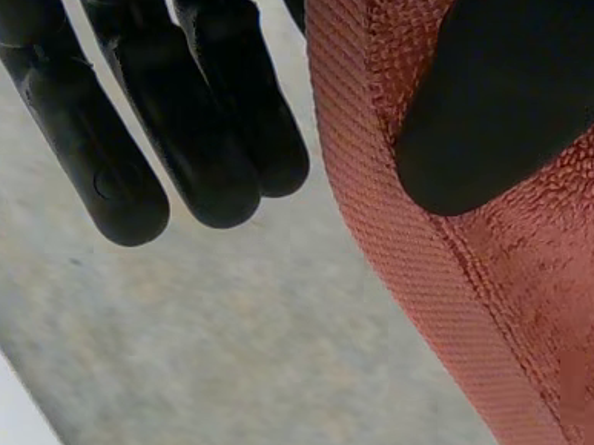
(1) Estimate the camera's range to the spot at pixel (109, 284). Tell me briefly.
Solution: Maybe 68 centimetres.
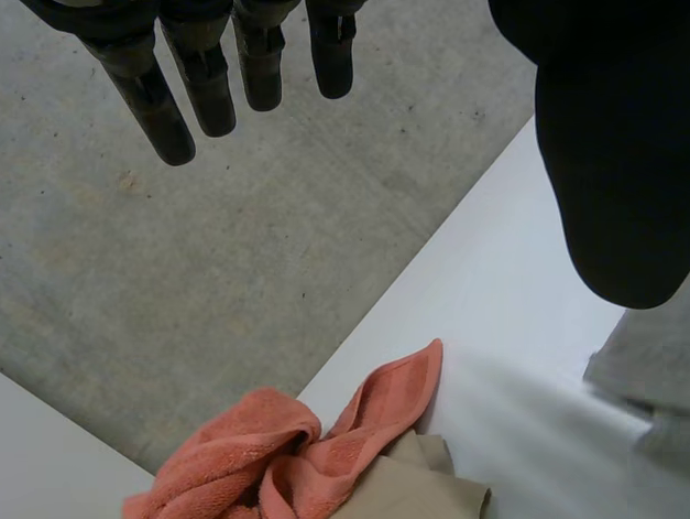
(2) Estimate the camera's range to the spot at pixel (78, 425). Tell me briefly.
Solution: Maybe 63 centimetres.
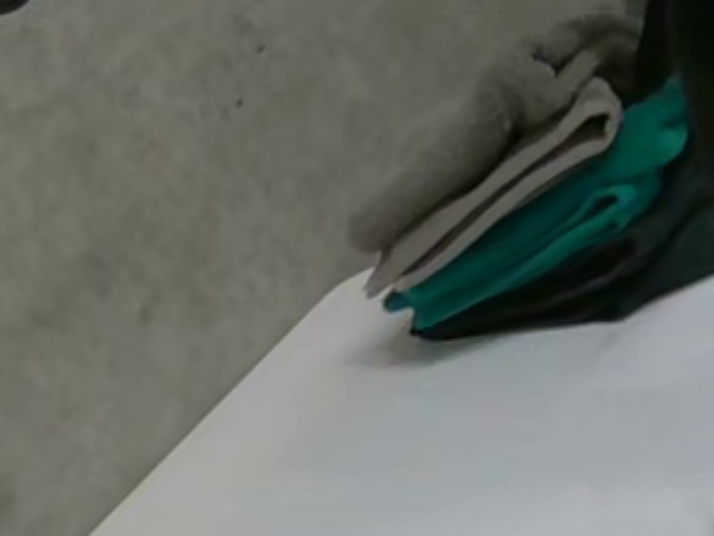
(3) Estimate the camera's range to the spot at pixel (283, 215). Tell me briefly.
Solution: Maybe 97 centimetres.
